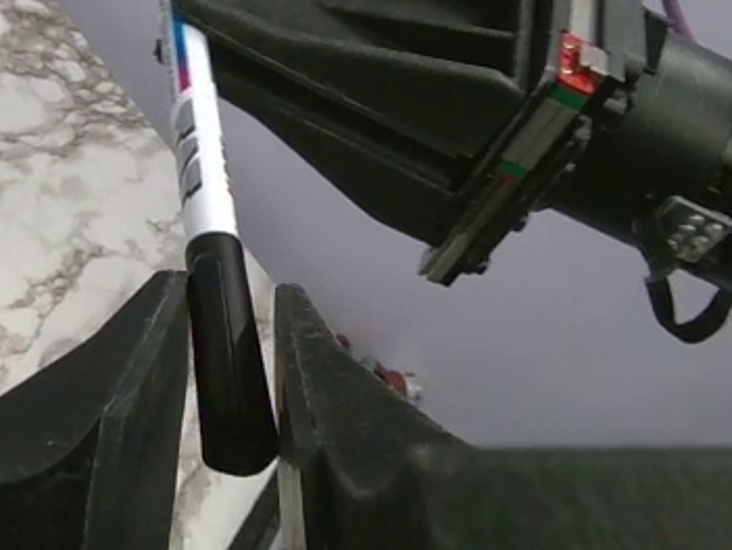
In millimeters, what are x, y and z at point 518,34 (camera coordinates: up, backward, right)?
(56, -191, 35)

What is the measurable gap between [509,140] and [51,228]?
43.4 cm

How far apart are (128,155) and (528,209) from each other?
51.0cm

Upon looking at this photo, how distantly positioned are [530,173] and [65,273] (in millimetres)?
416

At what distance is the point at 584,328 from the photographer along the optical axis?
0.71 meters

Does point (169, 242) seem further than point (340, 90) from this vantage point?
Yes

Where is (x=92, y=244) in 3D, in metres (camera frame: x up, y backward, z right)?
(0.021, -0.566, -0.195)

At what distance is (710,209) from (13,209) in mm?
443

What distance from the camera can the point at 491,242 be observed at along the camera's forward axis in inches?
8.37

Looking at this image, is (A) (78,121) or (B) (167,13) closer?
(B) (167,13)

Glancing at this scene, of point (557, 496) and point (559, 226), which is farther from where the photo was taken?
point (559, 226)

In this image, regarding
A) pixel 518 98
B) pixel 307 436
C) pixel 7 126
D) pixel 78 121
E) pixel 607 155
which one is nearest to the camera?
pixel 307 436

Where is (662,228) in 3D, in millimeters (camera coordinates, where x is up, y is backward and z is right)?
(12, -217, 74)

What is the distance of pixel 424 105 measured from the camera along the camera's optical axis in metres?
0.18

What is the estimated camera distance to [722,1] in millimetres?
582

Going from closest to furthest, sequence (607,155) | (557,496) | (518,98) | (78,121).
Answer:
(557,496), (518,98), (607,155), (78,121)

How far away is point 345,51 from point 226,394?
85mm

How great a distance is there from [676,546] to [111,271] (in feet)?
1.86

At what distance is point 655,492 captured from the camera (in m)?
0.04

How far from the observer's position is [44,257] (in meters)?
0.52

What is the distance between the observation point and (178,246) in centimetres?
64.3

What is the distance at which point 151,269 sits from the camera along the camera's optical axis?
605 mm

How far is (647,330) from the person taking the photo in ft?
2.29
